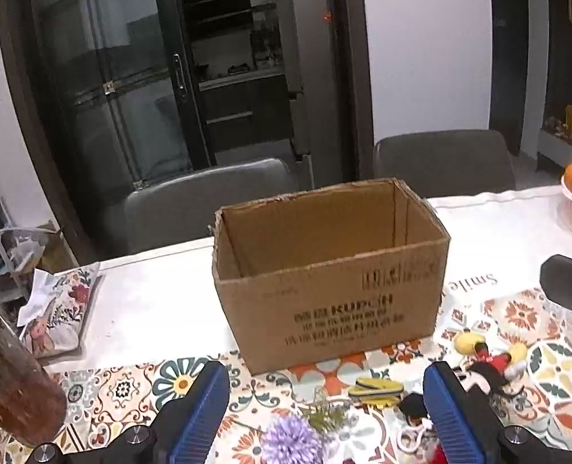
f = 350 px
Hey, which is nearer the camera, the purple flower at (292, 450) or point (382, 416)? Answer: the purple flower at (292, 450)
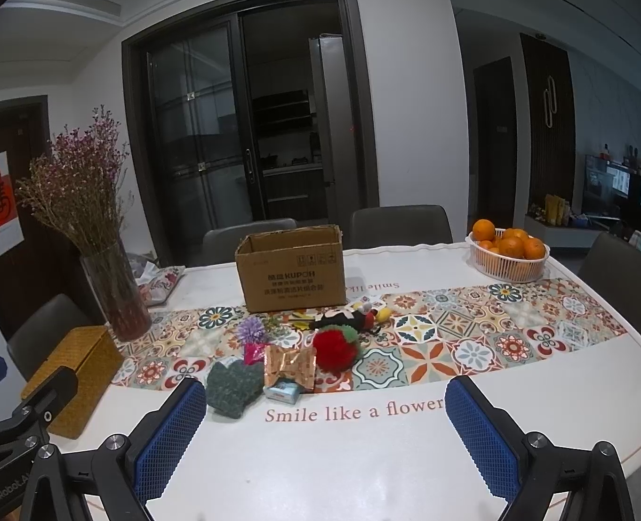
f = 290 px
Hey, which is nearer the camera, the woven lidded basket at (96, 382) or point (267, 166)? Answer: the woven lidded basket at (96, 382)
